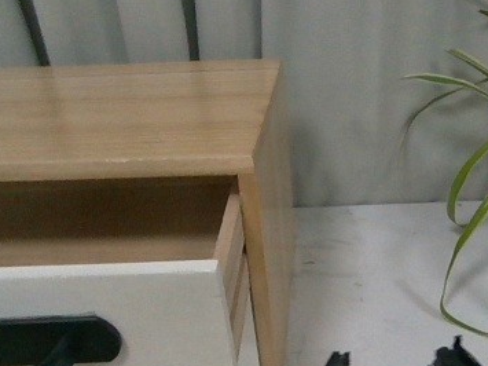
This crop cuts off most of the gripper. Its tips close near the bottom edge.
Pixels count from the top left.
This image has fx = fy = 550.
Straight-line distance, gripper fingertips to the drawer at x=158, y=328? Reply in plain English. Approximately 18.7 cm.
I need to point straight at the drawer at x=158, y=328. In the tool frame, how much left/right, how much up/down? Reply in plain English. Move 8.7 cm left and 10.1 cm down.
